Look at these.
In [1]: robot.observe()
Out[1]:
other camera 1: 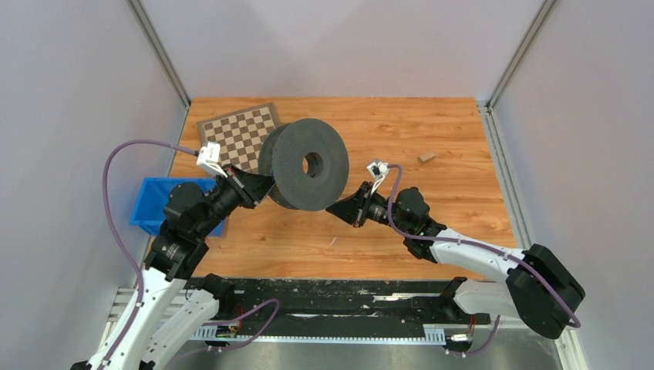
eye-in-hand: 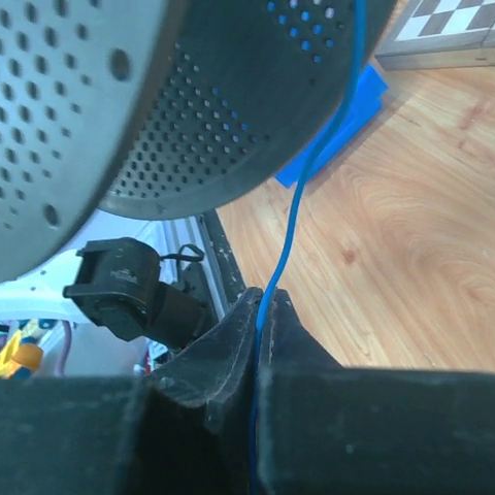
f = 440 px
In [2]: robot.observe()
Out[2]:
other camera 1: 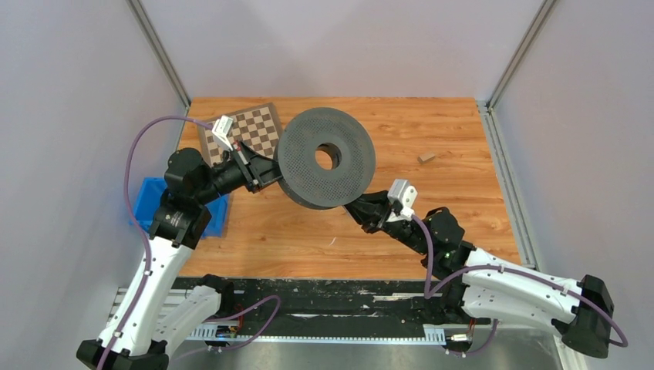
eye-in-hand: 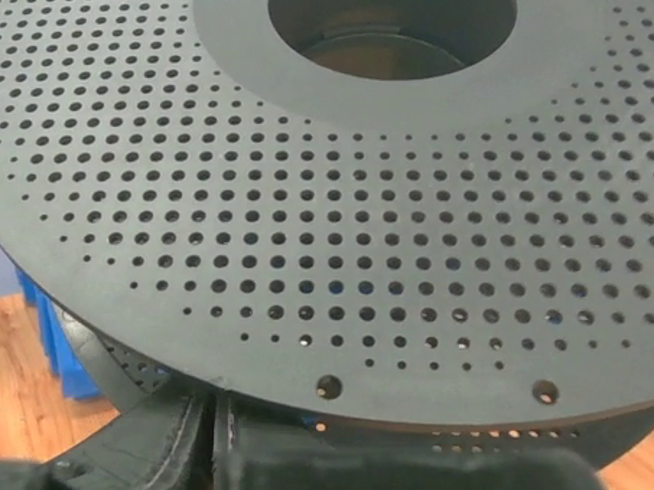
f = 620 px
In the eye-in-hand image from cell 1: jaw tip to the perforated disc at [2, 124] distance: 9 cm.
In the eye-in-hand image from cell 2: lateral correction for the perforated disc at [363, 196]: Right.
